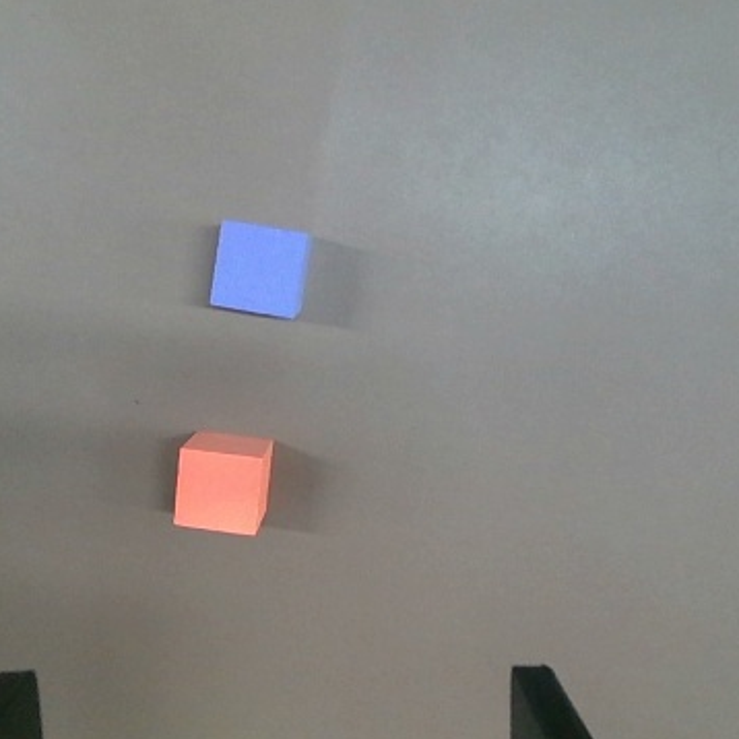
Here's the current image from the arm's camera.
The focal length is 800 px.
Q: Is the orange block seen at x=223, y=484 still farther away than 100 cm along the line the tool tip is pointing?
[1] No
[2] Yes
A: [1] No
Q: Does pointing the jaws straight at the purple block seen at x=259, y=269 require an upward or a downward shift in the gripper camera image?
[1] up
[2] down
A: [1] up
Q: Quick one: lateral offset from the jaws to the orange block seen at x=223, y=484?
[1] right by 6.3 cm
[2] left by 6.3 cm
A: [2] left by 6.3 cm
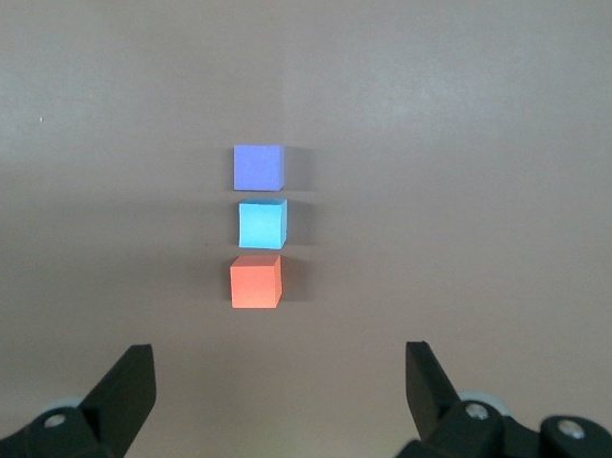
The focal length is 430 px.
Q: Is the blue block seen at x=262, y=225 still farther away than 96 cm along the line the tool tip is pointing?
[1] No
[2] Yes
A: [1] No
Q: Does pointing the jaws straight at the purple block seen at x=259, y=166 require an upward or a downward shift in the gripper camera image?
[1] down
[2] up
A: [2] up
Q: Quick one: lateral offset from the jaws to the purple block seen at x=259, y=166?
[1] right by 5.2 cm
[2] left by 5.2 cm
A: [2] left by 5.2 cm
